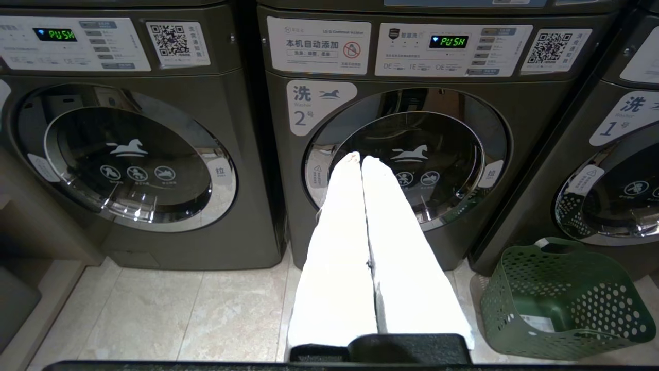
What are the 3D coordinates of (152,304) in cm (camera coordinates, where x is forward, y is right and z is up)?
(127.7, -66.8, -42.8)

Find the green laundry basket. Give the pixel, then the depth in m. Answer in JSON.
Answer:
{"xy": [566, 299], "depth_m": 1.226}

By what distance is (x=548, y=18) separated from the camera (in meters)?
0.606

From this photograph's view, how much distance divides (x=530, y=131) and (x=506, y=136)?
5.7 centimetres

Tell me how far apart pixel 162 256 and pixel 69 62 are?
79.3 centimetres

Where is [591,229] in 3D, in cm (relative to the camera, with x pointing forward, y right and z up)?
(105.1, 81.1, -12.0)

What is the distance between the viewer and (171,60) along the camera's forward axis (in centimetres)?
67.8

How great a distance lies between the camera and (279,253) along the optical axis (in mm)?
1324

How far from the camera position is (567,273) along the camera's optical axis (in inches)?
45.73

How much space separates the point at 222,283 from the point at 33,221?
0.660 metres

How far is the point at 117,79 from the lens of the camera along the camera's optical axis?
70.4 cm

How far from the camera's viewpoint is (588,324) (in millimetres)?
1144

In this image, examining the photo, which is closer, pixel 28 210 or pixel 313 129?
pixel 313 129

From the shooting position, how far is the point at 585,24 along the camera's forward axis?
62.3cm

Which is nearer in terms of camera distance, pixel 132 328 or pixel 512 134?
pixel 512 134

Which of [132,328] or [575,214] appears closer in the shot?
[575,214]

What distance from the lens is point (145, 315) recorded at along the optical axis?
1.251 metres

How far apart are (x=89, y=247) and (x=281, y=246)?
28.53 inches
